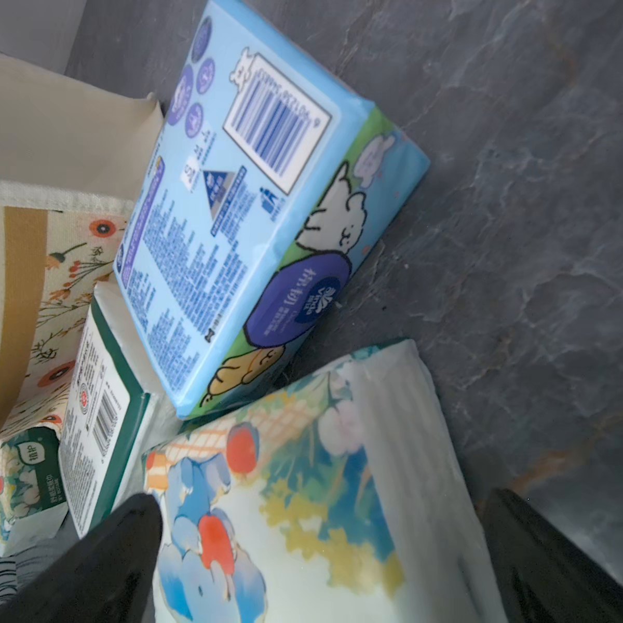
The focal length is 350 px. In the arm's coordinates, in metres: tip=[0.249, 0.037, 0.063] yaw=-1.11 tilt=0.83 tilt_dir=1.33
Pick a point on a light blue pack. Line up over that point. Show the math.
Light blue pack: pixel (282, 176)
Spot straight below the gripper: (326, 507)
Offset right in the picture ≈ -0.014 m
Offset up in the picture ≈ 0.089 m
Picture right, in the arm's axes = (cos(yaw), sin(yaw)) = (cos(-1.11), sin(-1.11)) = (0.445, -0.896)
Picture up, in the arm's axes = (-sin(yaw), cos(yaw)) = (0.896, 0.445)
Move = offset right × picture right + offset up × picture up = -0.014 × (0.445, -0.896) + 0.089 × (0.896, 0.445) = (0.074, 0.052) m
Target = tip + move = (0.249, 0.037) + (0.074, 0.052) = (0.323, 0.089) m
Distance to move = √(0.074² + 0.052²) = 0.090 m
Lined up before the move (within 0.02 m)? 0.090 ≥ 0.02, so no
